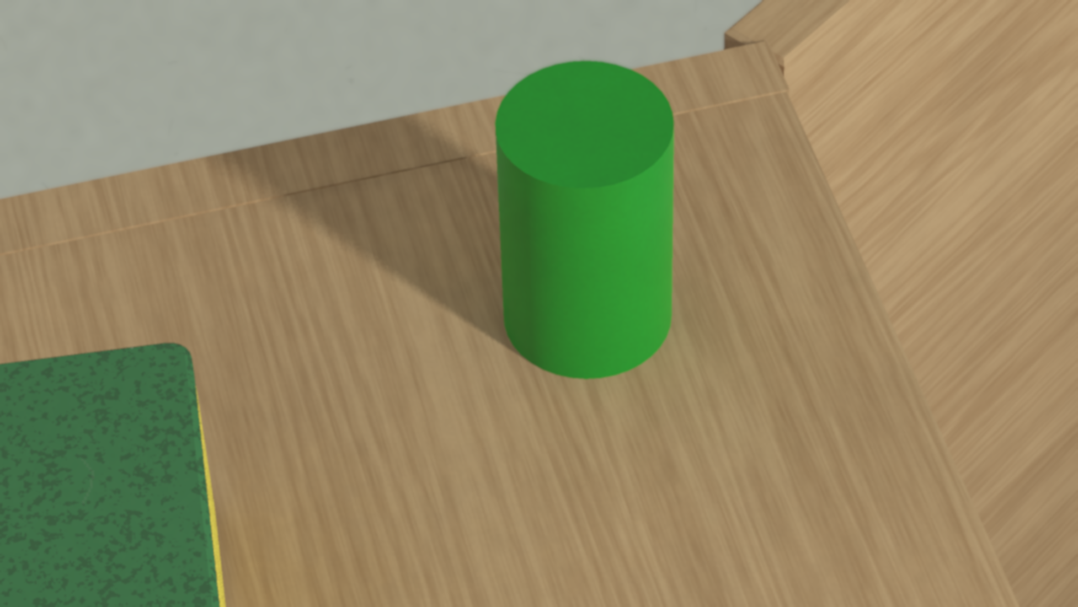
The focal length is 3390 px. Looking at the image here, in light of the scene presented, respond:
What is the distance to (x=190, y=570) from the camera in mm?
487

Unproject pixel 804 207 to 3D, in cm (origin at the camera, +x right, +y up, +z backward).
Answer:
(4.6, 1.7, -58.6)

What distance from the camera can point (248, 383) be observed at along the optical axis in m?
0.562

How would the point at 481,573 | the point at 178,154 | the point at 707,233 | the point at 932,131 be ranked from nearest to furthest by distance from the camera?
1. the point at 481,573
2. the point at 707,233
3. the point at 932,131
4. the point at 178,154

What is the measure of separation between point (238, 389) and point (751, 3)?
1.838 m

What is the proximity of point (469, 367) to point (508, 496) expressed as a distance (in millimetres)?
28

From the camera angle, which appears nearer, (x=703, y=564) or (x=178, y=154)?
(x=703, y=564)

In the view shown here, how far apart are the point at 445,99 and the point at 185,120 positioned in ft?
0.585

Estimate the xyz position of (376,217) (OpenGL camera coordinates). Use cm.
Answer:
(-2.8, 1.5, -58.7)

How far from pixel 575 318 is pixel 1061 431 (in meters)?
0.307

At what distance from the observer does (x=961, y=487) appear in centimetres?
54.5

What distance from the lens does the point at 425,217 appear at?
1.924ft

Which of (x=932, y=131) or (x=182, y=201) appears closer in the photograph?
(x=182, y=201)

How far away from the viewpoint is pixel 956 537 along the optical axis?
538mm

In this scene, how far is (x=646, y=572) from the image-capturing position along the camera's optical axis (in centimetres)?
53.5

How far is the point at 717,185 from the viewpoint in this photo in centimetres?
59.0

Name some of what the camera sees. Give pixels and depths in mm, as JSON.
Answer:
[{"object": "cylinder", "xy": [585, 217], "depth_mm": 532}]

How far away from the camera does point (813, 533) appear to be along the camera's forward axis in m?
0.539
